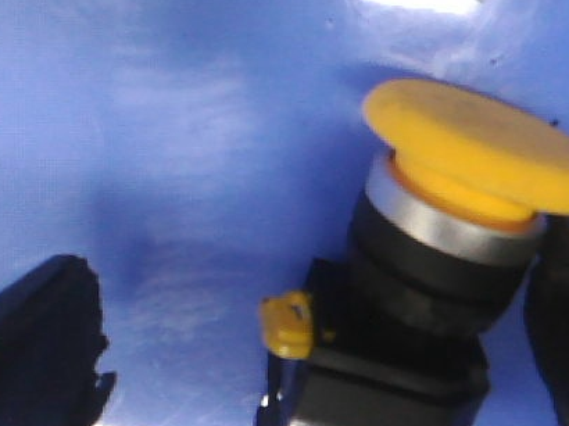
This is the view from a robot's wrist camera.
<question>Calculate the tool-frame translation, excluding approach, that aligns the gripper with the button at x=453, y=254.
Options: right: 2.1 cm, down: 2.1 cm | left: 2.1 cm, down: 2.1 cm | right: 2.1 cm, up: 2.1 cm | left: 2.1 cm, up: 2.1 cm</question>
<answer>right: 2.1 cm, up: 2.1 cm</answer>
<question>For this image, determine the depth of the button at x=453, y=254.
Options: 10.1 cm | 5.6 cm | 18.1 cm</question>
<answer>10.1 cm</answer>
